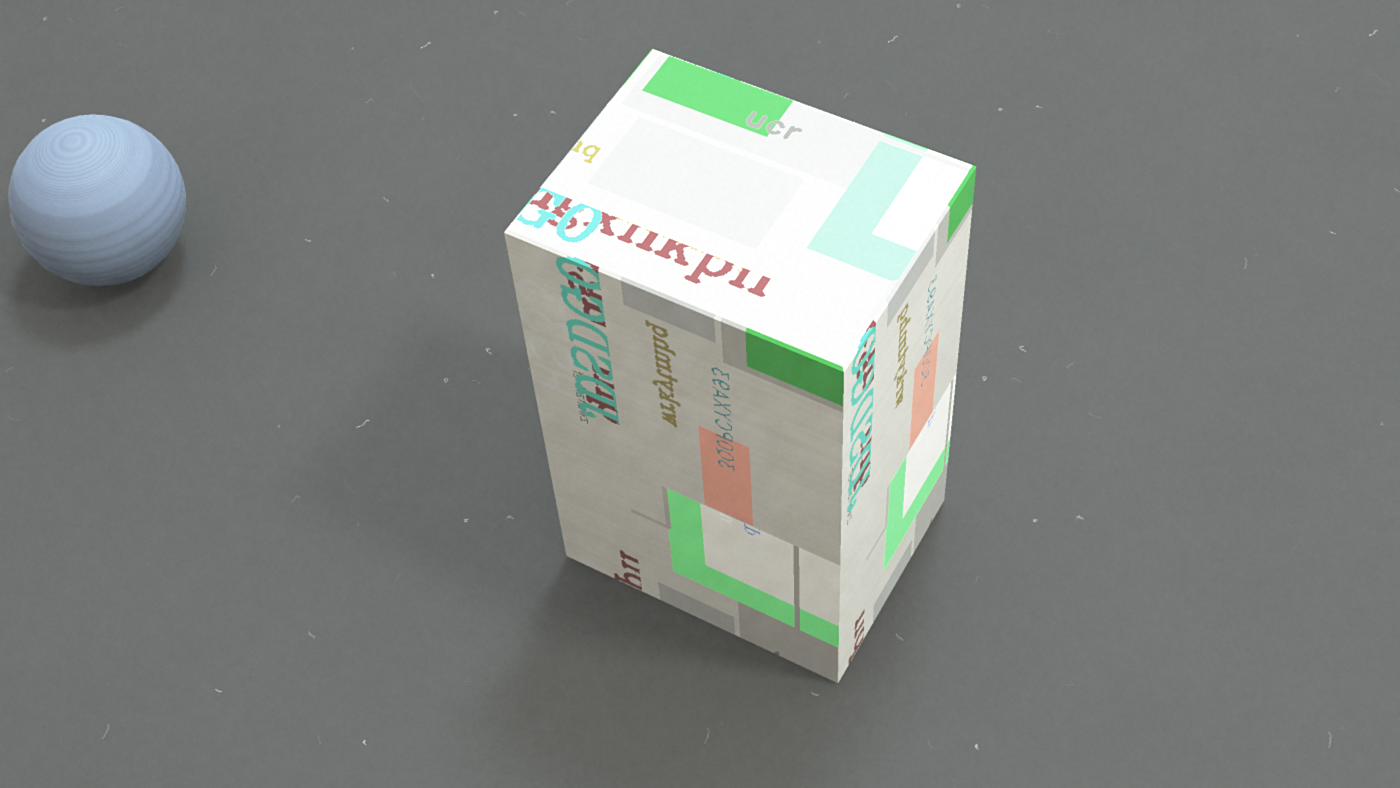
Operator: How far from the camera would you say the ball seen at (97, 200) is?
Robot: 0.624 m
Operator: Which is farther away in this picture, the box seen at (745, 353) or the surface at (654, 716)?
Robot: the surface at (654, 716)
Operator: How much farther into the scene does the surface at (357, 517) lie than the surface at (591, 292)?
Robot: 0.132 m
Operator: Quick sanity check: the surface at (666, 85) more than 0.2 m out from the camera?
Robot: yes
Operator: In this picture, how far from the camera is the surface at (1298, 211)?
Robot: 0.661 m
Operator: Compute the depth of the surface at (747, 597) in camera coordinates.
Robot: 0.551 m
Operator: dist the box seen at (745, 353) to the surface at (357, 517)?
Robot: 0.193 m
